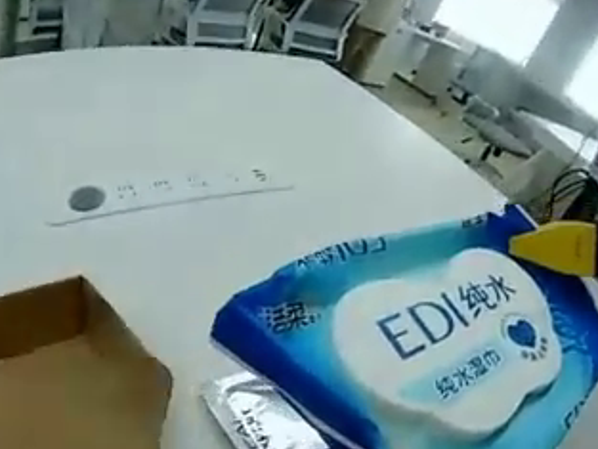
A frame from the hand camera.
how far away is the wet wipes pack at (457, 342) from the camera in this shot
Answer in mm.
132 millimeters
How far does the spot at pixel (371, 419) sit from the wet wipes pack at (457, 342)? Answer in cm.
4.6 centimeters
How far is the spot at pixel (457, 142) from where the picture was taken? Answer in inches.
125.3 inches
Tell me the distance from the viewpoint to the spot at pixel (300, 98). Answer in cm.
78.2 centimeters
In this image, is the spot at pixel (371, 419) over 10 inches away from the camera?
no
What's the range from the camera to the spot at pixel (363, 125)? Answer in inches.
29.8 inches
